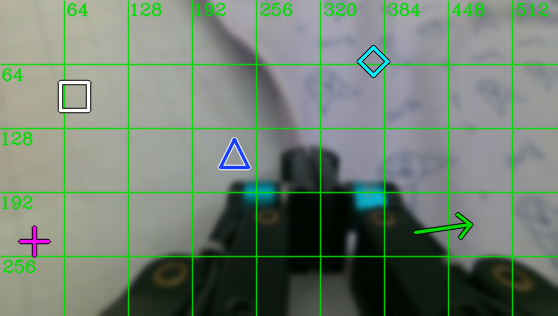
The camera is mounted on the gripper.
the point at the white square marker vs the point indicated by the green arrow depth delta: 2.3 cm.
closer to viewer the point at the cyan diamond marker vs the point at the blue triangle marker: The point at the blue triangle marker.
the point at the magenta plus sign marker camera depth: 9.0 cm.
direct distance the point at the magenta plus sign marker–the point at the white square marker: 6.4 cm.
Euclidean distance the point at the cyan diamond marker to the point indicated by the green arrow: 10.5 cm.
